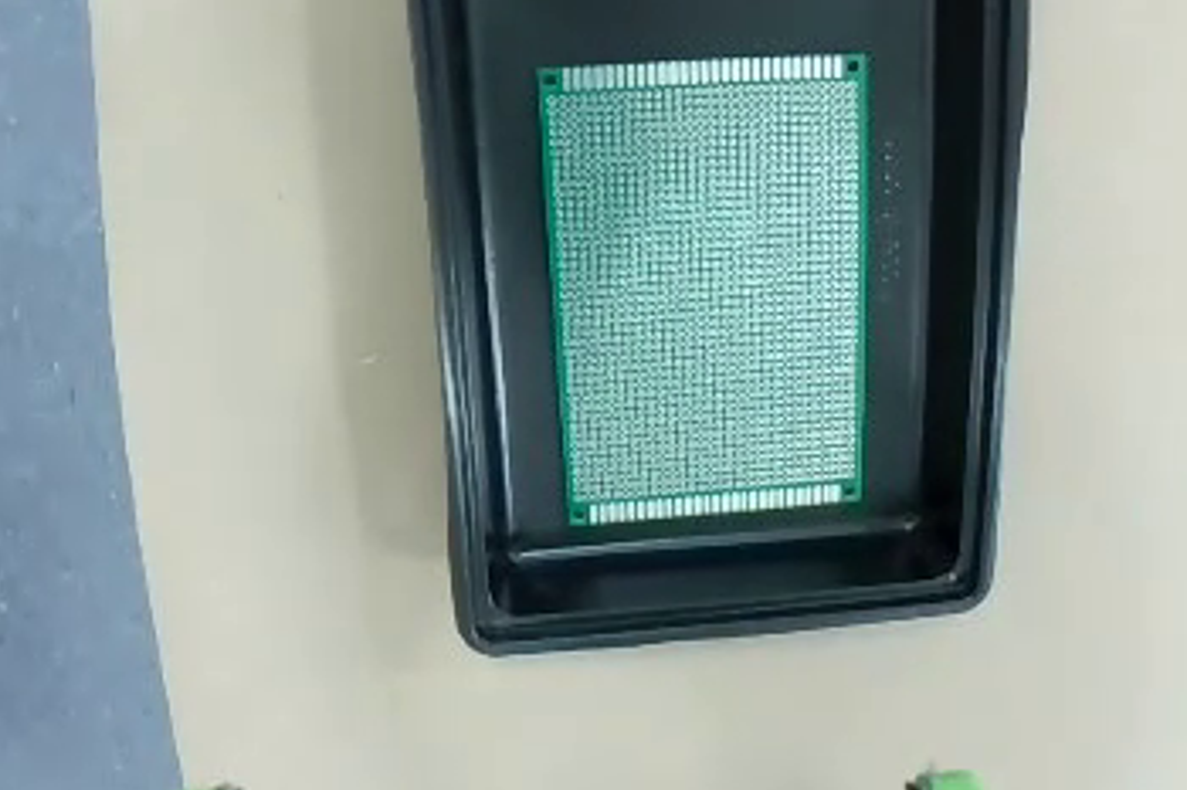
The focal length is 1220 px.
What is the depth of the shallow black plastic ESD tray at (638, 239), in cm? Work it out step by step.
Real size: about 13.4 cm
Edges: (435, 255), (1013, 211)
Apparent size = sqrt((1013 - 435)^2 + (255 - 211)^2) = 580 px
Depth = focal length * real size / apparent size = 1220 * 13.4 / 580 = 28.2 cm
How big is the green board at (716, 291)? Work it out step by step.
Real size: about 11.9 cm
Edges: (701, 62), (732, 515)
Apparent size = sqrt((732 - 701)^2 + (515 - 62)^2) = 454 px
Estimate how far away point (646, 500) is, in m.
0.321
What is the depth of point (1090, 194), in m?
0.299
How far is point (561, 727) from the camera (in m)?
0.350
